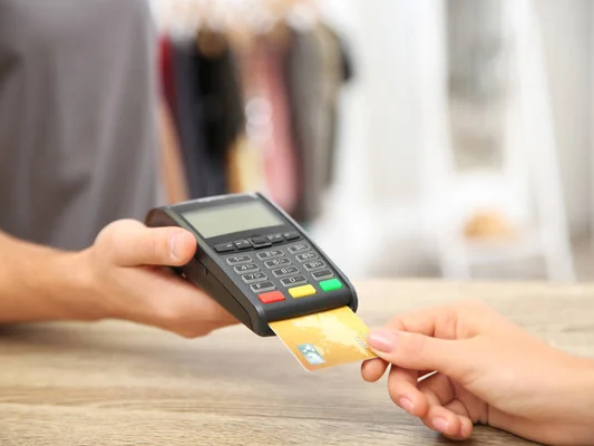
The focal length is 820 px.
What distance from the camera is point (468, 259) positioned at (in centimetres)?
291

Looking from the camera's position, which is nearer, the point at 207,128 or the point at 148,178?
the point at 148,178

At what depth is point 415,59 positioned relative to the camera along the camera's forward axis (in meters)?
3.18

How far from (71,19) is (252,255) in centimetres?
58

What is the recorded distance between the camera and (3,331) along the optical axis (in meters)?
0.83

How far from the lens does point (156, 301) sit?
2.22 feet

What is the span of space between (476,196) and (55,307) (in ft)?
7.67

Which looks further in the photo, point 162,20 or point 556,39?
point 556,39

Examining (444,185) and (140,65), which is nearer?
(140,65)

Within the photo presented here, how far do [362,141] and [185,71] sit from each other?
1008mm

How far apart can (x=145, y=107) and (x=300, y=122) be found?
1314 millimetres

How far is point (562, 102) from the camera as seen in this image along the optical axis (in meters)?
3.43

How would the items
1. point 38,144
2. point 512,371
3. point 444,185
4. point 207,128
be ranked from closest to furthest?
1. point 512,371
2. point 38,144
3. point 207,128
4. point 444,185

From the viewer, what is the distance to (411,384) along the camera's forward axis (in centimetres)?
56

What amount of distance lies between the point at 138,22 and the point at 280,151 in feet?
4.46

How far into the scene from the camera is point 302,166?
2.52 meters

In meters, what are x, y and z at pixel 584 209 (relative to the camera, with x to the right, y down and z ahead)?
(1.20, -0.06, 3.46)

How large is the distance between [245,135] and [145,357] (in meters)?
1.69

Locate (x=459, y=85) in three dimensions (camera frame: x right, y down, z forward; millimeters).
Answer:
(581, -492, 2950)

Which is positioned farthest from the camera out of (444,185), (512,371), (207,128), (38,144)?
(444,185)

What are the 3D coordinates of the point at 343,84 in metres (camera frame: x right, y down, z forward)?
(0.15, -0.43, 2.56)

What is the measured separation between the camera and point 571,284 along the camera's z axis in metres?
0.89

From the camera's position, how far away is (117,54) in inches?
45.5
